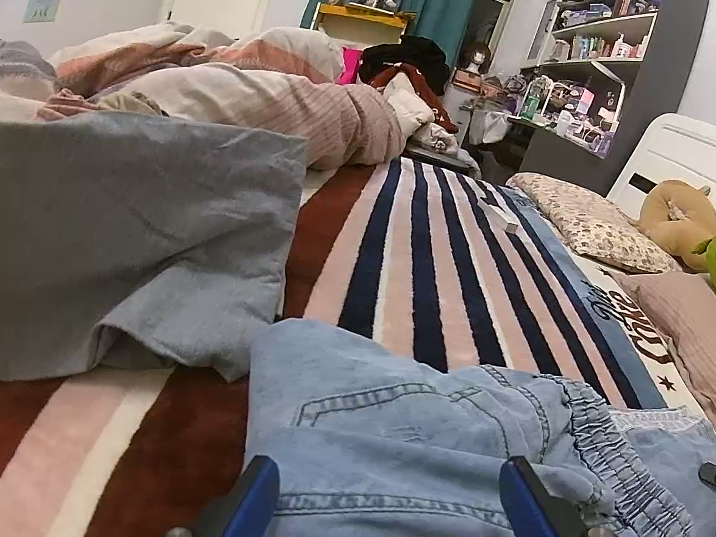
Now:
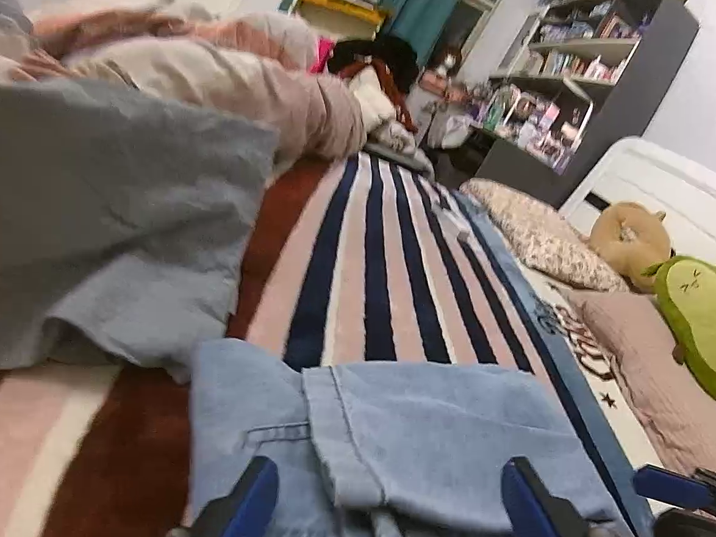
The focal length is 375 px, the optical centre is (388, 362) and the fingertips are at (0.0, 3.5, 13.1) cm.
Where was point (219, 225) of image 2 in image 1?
[260, 233]
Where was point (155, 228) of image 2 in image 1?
[197, 240]
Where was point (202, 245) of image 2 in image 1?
[244, 253]
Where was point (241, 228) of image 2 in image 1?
[282, 235]
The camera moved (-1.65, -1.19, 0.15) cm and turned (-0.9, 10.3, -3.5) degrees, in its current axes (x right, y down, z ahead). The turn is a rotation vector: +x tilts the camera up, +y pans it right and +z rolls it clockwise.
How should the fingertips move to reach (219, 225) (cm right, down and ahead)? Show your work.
Same point in image 1: (260, 233)
Lens distortion: too large to triangulate
Depth by eye ≈ 26.5 cm
Right of the camera ≈ -13.5 cm
Down from the camera ≈ -11.0 cm
Offset = (right, down, depth) - fingertips = (-13.5, -11.0, 26.5) - (0.0, 3.5, 13.1) = (-13.5, -14.5, 13.4) cm
Between the fingers? no
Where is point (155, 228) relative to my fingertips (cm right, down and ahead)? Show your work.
Same point in image 1: (197, 240)
Lens distortion: too large to triangulate
Depth by eye ≈ 22.2 cm
Right of the camera ≈ -16.9 cm
Down from the camera ≈ -9.8 cm
Offset = (right, down, depth) - fingertips = (-16.9, -9.8, 22.2) - (0.0, 3.5, 13.1) = (-16.9, -13.3, 9.1) cm
Between the fingers? no
